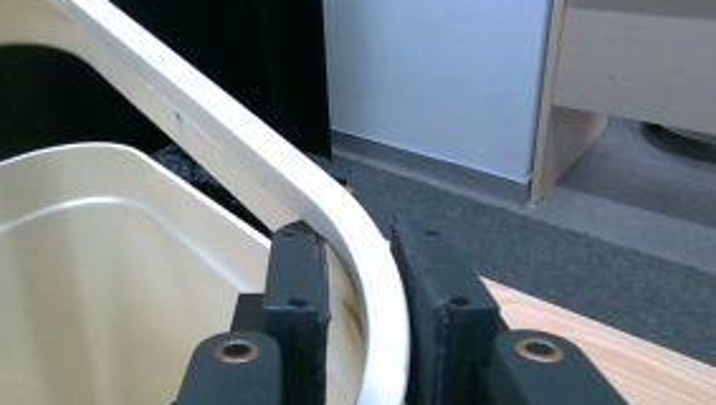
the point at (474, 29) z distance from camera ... 155 centimeters
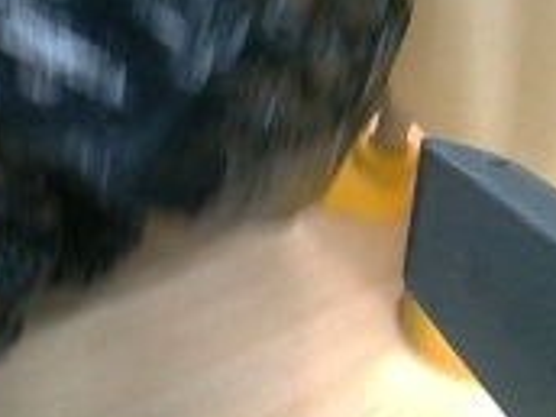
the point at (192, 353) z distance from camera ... 24 centimeters
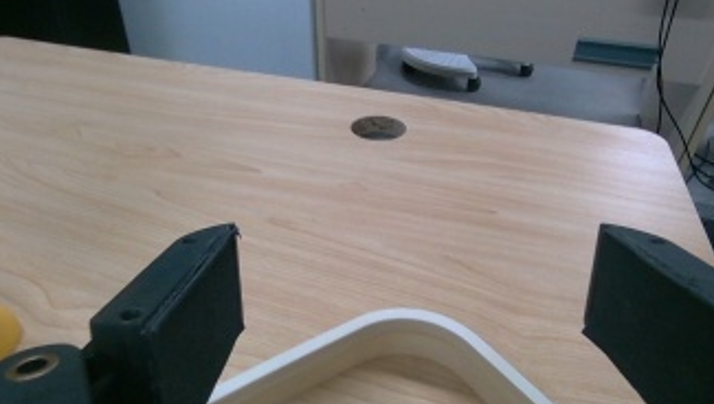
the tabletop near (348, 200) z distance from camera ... 34 centimeters
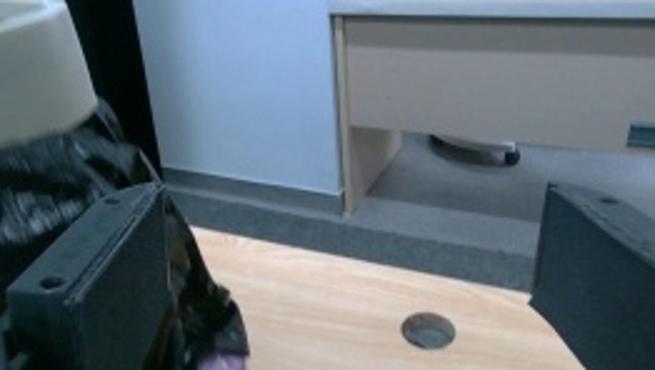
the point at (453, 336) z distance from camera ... 50 centimeters
